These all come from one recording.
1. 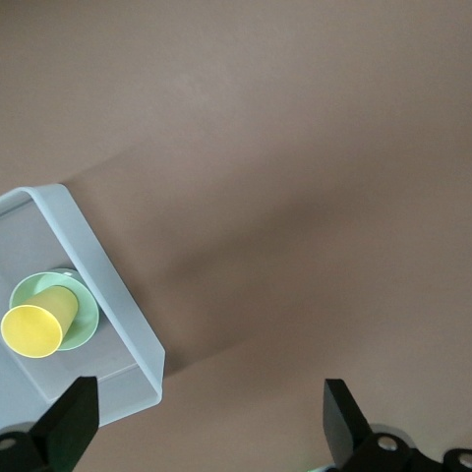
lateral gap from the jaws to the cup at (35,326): left: 9.5 inches
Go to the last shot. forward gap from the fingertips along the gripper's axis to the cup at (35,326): 11.9 inches
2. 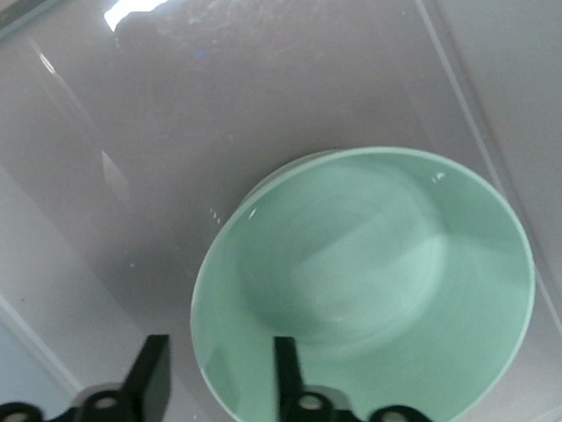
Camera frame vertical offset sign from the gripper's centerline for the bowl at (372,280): up
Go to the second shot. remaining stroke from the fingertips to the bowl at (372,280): 2.0 inches
